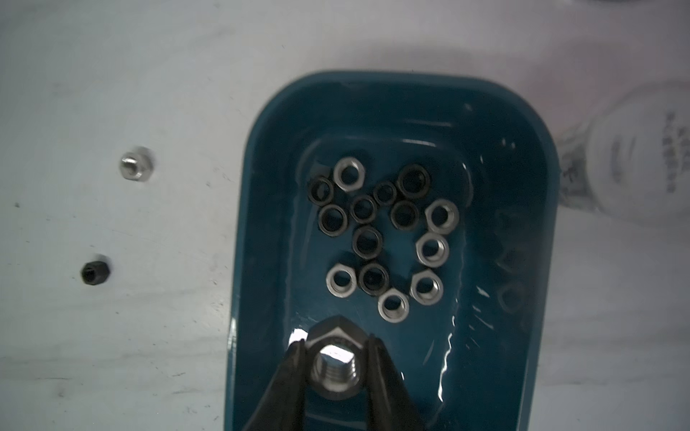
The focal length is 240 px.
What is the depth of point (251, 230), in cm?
14.8
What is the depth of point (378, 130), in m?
0.183
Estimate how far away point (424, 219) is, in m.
0.183
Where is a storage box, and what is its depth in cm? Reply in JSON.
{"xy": [261, 149], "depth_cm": 14.3}
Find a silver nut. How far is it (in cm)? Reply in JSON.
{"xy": [334, 369], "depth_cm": 9.6}
